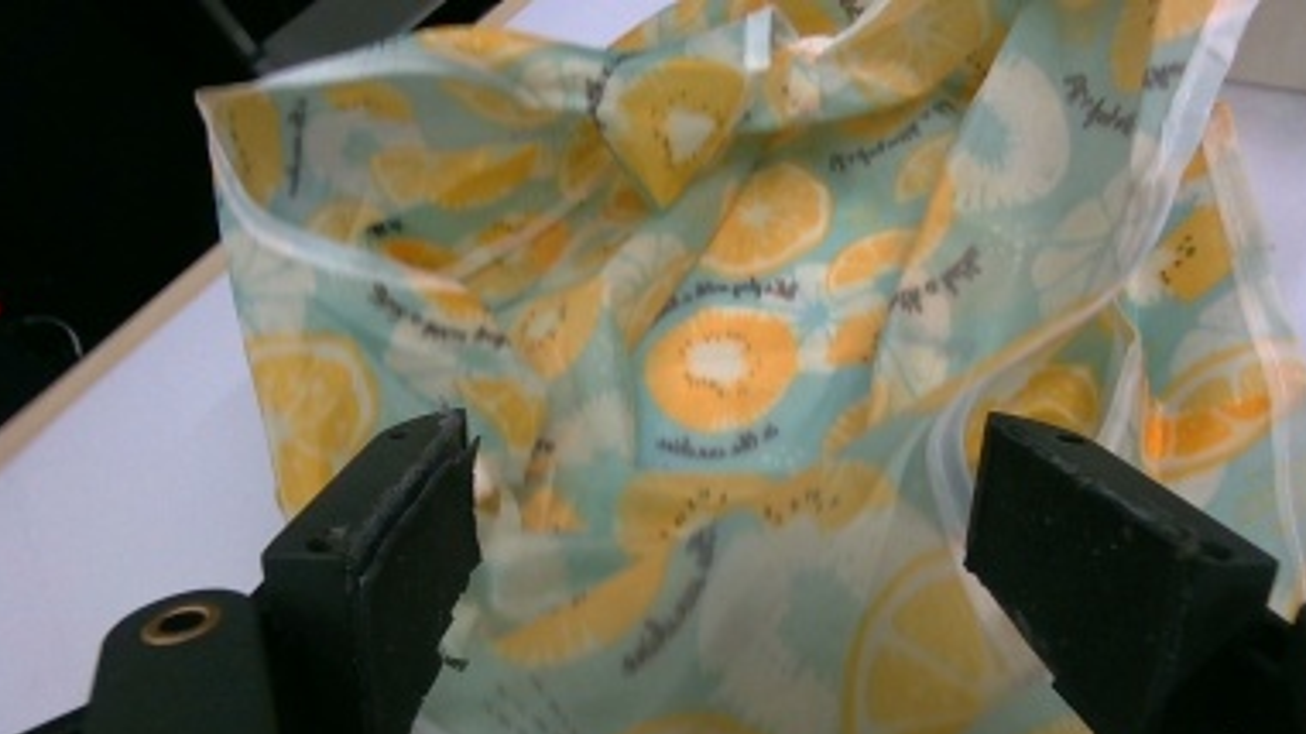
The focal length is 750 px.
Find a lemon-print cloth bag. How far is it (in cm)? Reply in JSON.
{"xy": [783, 231], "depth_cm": 24.6}
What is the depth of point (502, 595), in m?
0.161
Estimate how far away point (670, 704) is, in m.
0.127
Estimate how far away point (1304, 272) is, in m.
0.184
